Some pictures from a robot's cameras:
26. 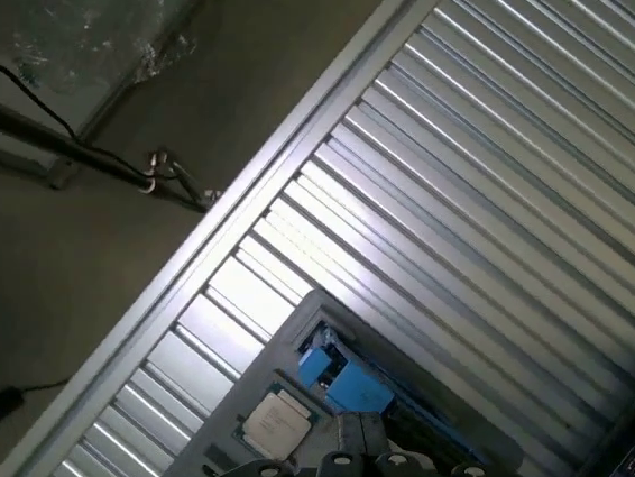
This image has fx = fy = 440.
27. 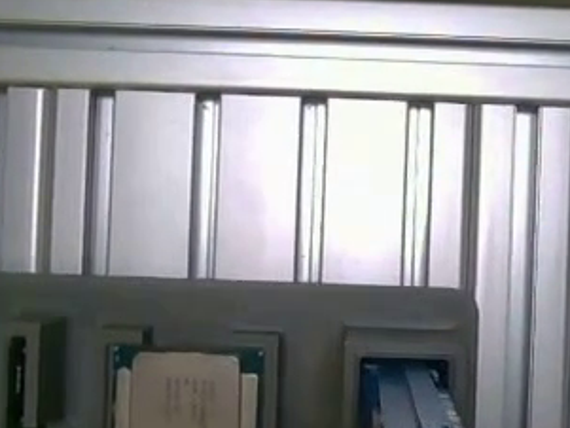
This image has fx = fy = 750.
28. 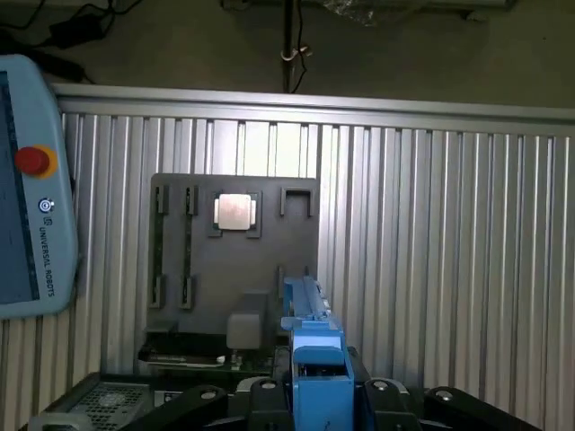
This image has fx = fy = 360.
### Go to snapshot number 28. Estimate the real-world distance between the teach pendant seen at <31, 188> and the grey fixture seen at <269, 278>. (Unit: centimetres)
28.8

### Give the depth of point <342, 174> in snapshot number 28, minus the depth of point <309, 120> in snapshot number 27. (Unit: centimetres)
16.2

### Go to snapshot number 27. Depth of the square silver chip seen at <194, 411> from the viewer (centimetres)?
25.7

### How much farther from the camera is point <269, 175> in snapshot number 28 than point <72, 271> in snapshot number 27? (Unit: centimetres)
15.9

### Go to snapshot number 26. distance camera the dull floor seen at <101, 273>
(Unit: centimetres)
120.2

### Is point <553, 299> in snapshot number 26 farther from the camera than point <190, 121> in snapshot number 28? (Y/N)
N

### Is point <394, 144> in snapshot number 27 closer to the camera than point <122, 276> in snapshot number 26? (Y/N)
Y

